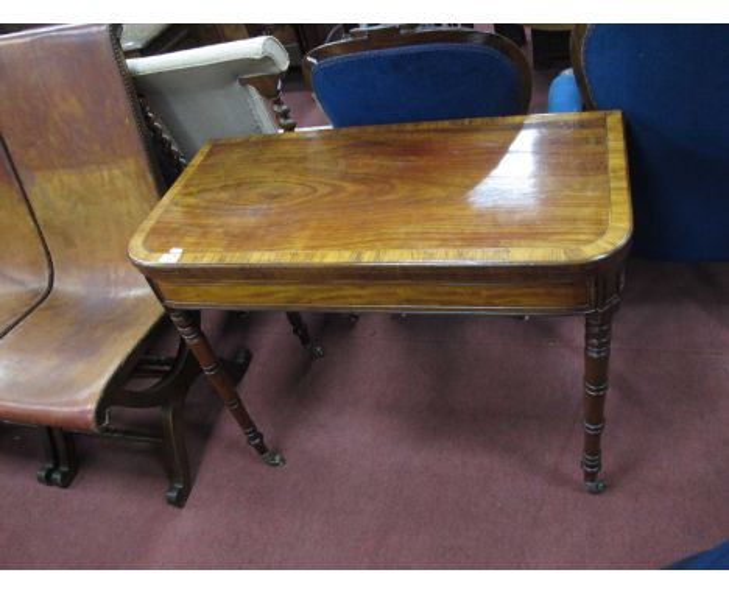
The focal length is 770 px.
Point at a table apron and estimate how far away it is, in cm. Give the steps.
Location: (382, 296)
Edges: (158, 293), (591, 296)
Span in the image = sqrt((591 - 158)^2 + (296 - 293)^2) = 433 px
Actual span ≈ 79.3 cm
Depth = focal length * actual span / span in the image = 770 * 79.3 / 433 = 141.0 cm
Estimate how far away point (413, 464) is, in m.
1.94
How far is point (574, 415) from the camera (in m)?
1.95
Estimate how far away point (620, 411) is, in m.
1.93
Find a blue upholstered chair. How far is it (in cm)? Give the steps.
Location: (418, 77)
Edges: (307, 77), (530, 75)
Span in the image = sqrt((530 - 307)^2 + (77 - 75)^2) = 223 px
Actual span ≈ 48.4 cm
Depth = focal length * actual span / span in the image = 770 * 48.4 / 223 = 167.1 cm
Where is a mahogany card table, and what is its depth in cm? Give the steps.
Location: (401, 234)
Edges: (134, 239), (630, 225)
Span in the image = sqrt((630 - 134)^2 + (239 - 225)^2) = 496 px
Actual span ≈ 93.1 cm
Depth = focal length * actual span / span in the image = 770 * 93.1 / 496 = 144.5 cm
